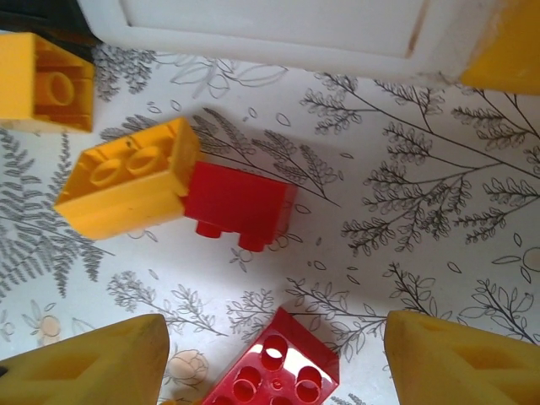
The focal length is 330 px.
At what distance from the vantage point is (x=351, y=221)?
130mm

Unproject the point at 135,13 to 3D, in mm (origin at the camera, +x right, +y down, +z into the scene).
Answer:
(-44, -61, 105)

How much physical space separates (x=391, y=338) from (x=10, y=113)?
15.1 cm

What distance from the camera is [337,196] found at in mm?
131

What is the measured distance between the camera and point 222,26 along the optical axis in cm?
10.2

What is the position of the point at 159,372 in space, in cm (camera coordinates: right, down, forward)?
(-3.0, 4.6, 8.8)

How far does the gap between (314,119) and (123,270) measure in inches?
4.25

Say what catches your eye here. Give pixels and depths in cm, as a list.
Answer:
- upside-down red lego (274, 375): 11.7 cm

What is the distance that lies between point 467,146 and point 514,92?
1.20 inches

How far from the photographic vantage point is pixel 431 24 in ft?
0.276

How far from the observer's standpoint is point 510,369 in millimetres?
60

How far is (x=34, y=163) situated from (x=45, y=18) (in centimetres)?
7.2

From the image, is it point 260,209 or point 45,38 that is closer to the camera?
point 260,209

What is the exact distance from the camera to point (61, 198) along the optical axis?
4.56 inches

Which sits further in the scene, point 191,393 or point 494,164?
point 191,393

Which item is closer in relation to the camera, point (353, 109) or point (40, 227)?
point (353, 109)

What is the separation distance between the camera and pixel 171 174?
0.346 ft

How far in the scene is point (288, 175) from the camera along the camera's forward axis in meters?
0.134
